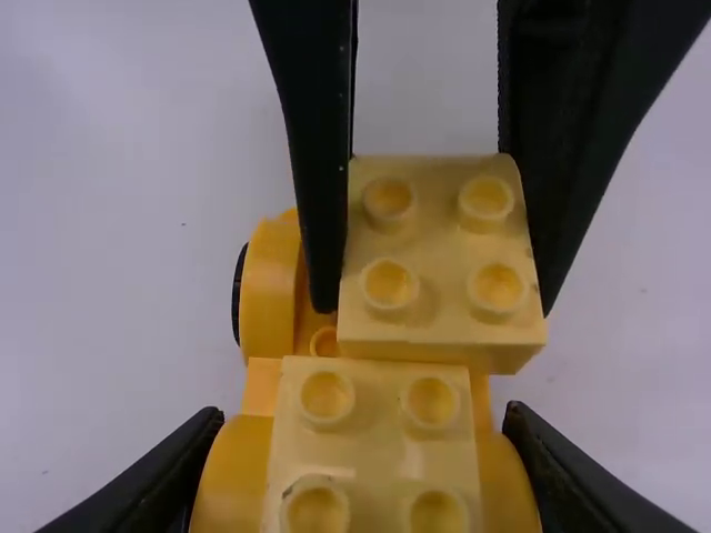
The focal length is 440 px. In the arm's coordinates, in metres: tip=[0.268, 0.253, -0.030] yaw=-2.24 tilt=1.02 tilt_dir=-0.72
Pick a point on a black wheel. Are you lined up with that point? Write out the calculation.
Black wheel: at (236, 298)
Going straight down, the gripper lands at: (360, 431)
Gap right in the image ≈ -0.027 m
Gap up in the image ≈ 0.022 m
Image right, in the arm's axes = (cos(yaw), sin(yaw)) = (cos(-2.24), sin(-2.24)) = (-0.620, -0.784)
Image up, in the arm's axes = (-sin(yaw), cos(yaw)) = (0.784, -0.620)
Move = gap right × image right + gap up × image up = -0.027 × (-0.620, -0.784) + 0.022 × (0.784, -0.620) = (0.034, 0.008) m
Goal = tip + move = (0.268, 0.253) + (0.034, 0.008) = (0.302, 0.261) m
Length of the move = √(0.034² + 0.008²) = 0.035 m
Lined up (within 0.02 m)? 0.035 ≥ 0.02, so no
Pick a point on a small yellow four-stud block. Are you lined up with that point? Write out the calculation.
Small yellow four-stud block: at (436, 268)
Going straight down, the gripper lands at: (360, 431)
Gap right in the image ≈ 0.009 m
Gap up in the image ≈ 0.016 m
Image right, in the arm's axes = (cos(yaw), sin(yaw)) = (cos(-2.24), sin(-2.24)) = (-0.620, -0.784)
Image up, in the arm's axes = (-sin(yaw), cos(yaw)) = (0.784, -0.620)
Move = gap right × image right + gap up × image up = 0.009 × (-0.620, -0.784) + 0.016 × (0.784, -0.620) = (0.007, -0.017) m
Goal = tip + move = (0.268, 0.253) + (0.007, -0.017) = (0.275, 0.236) m
Length of the move = √(0.007² + (-0.017)²) = 0.018 m
Lined up (within 0.02 m)? 0.018 < 0.02, so yes
